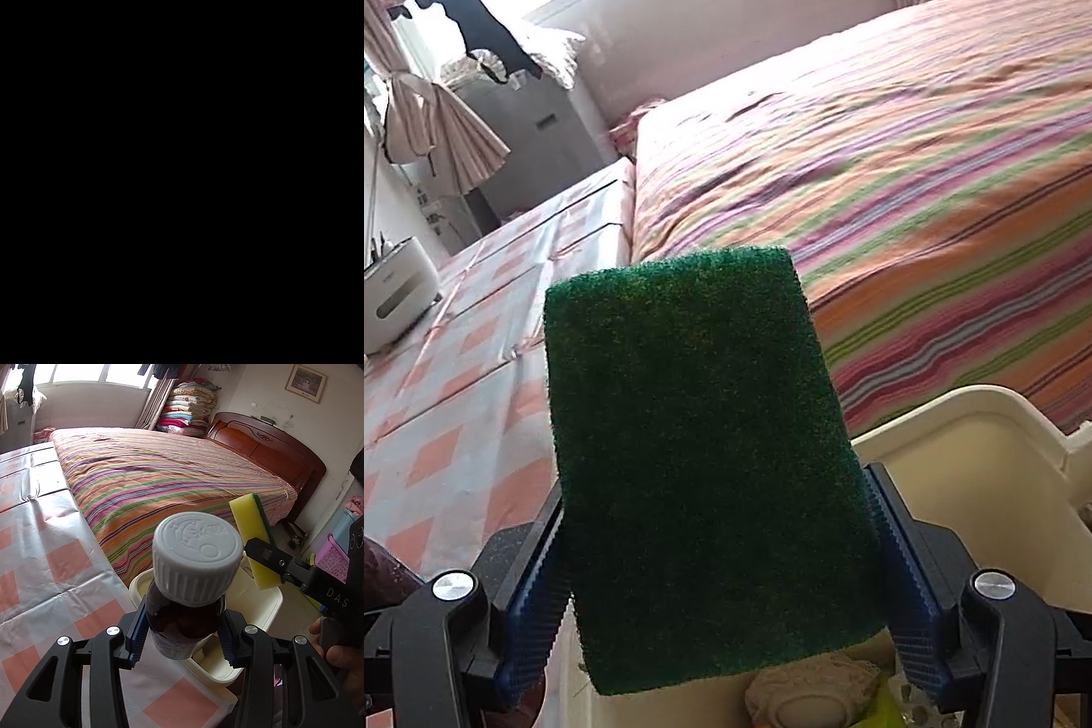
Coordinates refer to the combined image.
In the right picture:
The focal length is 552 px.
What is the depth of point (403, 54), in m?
1.466
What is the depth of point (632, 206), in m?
0.794
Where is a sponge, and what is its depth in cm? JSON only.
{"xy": [698, 457], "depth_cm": 10.4}
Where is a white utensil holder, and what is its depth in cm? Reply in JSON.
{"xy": [378, 304], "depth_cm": 75.4}
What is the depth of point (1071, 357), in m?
0.342
